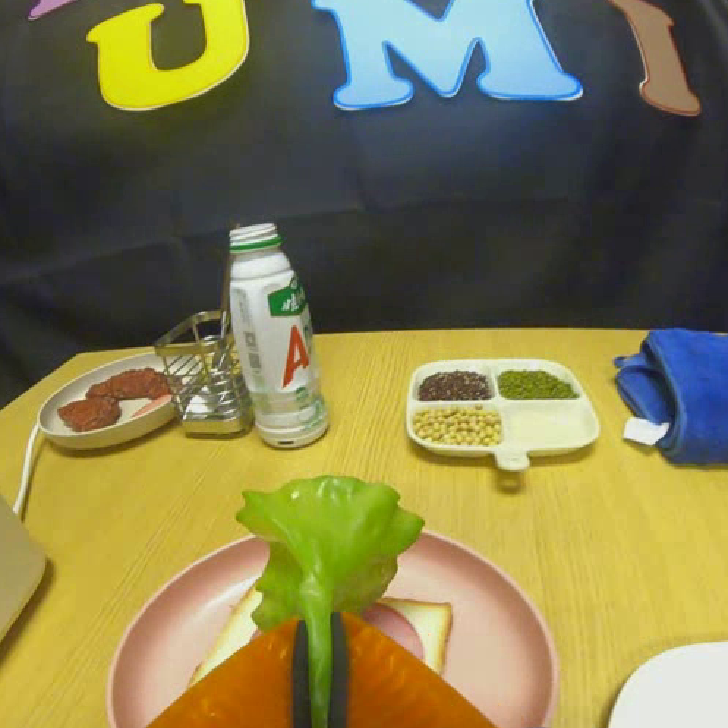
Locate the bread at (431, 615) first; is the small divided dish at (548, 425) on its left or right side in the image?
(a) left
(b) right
(b)
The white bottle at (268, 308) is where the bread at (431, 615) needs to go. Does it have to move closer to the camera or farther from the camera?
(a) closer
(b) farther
(b)
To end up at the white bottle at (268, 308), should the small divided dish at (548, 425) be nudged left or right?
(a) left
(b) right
(a)
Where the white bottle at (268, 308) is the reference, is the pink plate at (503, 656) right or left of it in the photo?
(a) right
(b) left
(a)
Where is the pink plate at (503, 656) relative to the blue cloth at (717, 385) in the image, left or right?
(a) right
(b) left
(b)
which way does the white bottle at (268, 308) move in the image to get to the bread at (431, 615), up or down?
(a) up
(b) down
(b)
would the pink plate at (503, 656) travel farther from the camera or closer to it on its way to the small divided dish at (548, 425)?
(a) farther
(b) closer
(a)
